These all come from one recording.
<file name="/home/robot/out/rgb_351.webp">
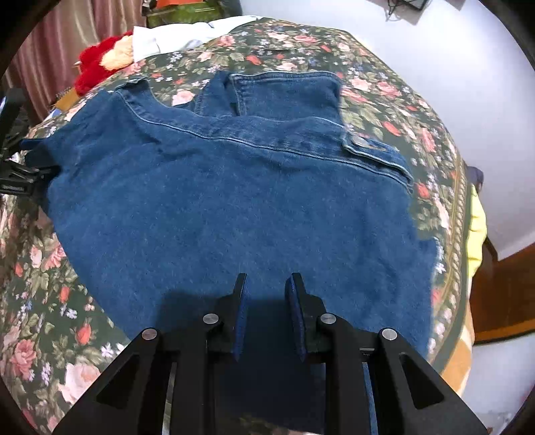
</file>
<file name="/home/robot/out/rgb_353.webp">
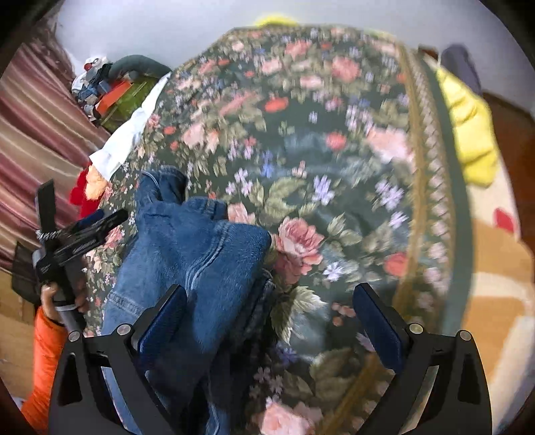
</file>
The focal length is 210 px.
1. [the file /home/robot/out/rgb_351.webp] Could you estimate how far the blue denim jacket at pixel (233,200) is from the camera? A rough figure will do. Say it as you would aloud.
one hundred fifty-nine millimetres
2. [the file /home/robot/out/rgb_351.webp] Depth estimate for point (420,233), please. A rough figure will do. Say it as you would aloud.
one hundred eighty millimetres
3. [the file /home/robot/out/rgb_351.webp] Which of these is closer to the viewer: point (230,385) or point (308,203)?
point (230,385)
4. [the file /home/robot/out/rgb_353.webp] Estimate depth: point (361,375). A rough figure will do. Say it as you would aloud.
one hundred ten millimetres
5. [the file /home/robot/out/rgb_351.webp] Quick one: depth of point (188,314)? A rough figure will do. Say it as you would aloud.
one hundred twenty millimetres
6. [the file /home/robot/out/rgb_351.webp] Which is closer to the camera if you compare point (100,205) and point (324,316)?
point (324,316)
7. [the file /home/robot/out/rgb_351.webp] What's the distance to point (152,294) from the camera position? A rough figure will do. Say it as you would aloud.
one hundred twenty-four millimetres
